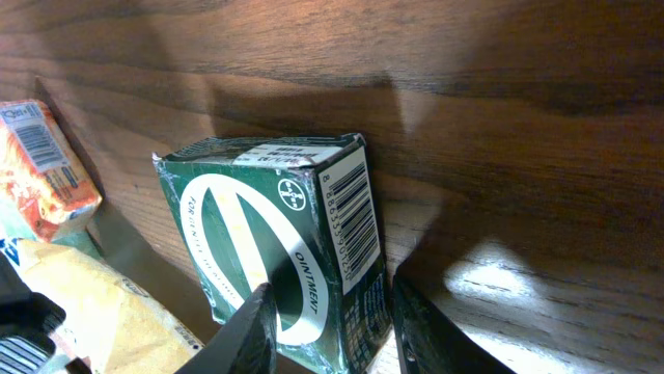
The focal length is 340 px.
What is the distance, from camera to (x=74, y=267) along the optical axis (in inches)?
7.49

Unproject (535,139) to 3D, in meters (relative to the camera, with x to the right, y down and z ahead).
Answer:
(0.038, -0.009, 0.062)

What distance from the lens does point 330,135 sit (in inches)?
3.49

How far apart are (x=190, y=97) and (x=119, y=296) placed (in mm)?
128

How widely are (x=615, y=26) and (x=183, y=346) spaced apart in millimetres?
193

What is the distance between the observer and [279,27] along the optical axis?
0.281 ft

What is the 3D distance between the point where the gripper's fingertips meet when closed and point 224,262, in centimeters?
3.3

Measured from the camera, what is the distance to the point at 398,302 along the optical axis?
0.277 ft

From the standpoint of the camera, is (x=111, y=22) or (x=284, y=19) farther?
(x=111, y=22)

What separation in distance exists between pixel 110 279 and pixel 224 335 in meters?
0.164

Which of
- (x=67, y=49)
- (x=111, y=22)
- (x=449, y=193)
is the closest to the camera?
(x=449, y=193)

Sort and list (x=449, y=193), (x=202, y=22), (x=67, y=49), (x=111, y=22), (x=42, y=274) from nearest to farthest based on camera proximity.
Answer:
(x=449, y=193)
(x=202, y=22)
(x=111, y=22)
(x=67, y=49)
(x=42, y=274)

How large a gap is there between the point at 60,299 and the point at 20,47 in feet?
0.476

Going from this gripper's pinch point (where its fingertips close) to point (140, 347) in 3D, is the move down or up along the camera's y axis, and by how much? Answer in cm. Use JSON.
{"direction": "down", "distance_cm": 4.4}

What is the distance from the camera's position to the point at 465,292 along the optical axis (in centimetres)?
8.2

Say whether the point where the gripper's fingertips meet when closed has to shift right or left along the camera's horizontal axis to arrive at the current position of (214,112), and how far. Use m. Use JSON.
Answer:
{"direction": "left", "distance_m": 0.038}

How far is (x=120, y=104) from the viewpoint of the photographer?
148 mm

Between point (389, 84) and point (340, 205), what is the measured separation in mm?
29

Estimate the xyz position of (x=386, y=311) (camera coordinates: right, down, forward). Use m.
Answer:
(0.016, 0.035, 0.094)

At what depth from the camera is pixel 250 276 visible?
0.303 ft

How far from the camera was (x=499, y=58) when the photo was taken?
0.061m

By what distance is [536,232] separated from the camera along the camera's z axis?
0.068m

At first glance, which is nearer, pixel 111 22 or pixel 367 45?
pixel 367 45

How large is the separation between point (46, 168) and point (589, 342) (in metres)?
0.248

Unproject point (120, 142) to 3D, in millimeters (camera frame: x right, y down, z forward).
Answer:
(-101, -21, 162)

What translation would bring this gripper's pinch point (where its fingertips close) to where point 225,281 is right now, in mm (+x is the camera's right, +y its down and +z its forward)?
(-31, -6, 8)

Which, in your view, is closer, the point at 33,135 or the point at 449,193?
the point at 449,193
